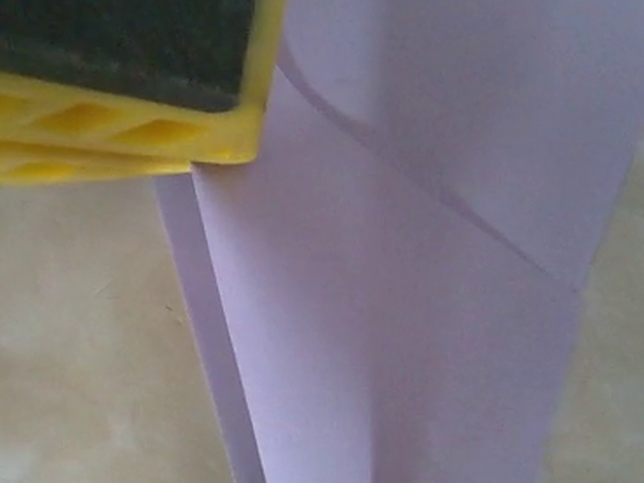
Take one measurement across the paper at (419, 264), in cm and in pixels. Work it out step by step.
True size ≈ 8.4 cm
Endpoints: (165, 181), (576, 316)
Size in the image = √((576 - 165)² + (316 - 181)²) = 433 px
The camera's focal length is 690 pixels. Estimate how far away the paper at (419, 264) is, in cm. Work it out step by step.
Depth = focal length · true size / size in the image = 690 · 8.4 / 433 = 13.4 cm
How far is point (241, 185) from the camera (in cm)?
13.8
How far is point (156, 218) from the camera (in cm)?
13.7
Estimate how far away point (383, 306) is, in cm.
13.1
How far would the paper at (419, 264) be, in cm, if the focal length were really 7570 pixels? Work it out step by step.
Depth = focal length · true size / size in the image = 7570 · 8.4 / 433 = 146.9 cm
